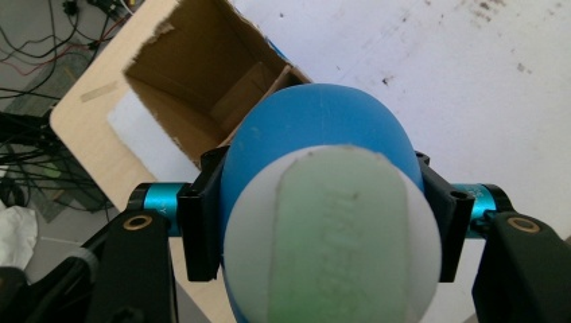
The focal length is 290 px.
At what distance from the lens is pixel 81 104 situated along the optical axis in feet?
1.399

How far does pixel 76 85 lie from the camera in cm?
43.1

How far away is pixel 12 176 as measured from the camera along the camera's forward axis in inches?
45.30

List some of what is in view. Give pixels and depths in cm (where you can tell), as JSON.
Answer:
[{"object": "white sheet", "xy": [437, 81], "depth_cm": 33.5}, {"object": "blue bottle", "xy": [317, 135]}, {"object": "open cardboard box", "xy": [202, 81], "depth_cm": 31.8}]

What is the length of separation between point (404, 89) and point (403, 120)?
1.43 inches

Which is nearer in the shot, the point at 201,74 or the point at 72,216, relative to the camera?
the point at 201,74

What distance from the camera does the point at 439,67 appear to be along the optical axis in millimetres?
334

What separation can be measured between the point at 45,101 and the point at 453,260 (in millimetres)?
1558

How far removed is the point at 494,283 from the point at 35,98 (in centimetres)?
161.1

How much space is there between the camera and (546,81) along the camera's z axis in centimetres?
31.5

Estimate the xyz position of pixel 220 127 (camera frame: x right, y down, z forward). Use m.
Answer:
(-0.082, -0.043, 0.364)

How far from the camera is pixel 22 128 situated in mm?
1001

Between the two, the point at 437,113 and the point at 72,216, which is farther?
the point at 72,216

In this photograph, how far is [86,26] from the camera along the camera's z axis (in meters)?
1.177

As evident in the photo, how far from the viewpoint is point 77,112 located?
427 millimetres

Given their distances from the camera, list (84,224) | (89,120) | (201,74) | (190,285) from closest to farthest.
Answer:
(201,74), (190,285), (89,120), (84,224)

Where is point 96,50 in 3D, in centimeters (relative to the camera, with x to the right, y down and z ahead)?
(-76.2, -44.8, 116.7)

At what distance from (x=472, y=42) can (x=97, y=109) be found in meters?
0.496
